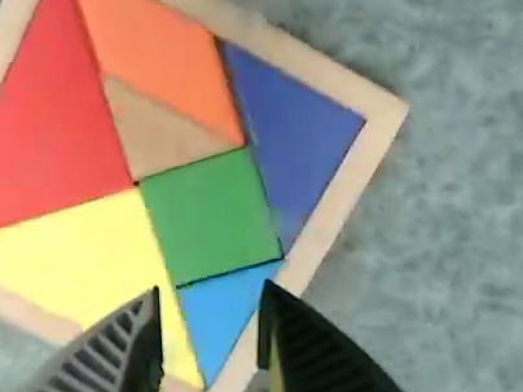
Which way across the photo must the yellow triangle at (79, 259) be dragged so that it reaches the light blue triangle at (218, 312)? Choose right or left.
(1) left (2) right
2

Is the 19 mm finger gap too small to fit the green square?
(1) Yes (2) No
1

Considering only the image's vertical axis, to reach the green square, which way does the brown triangle at (157, 137) need to move?
(1) up (2) down
2

Toward the brown triangle at (157, 137): must the red triangle at (35, 137) shift left or right in the frame?
(1) left (2) right
2

Find the square wooden tray at (373, 131) in the image. Is the green square to the right or left of it?
(1) left (2) right
1

Image question: is the light blue triangle at (218, 312) up or down from the red triangle at (35, 137)?
(1) down (2) up
1

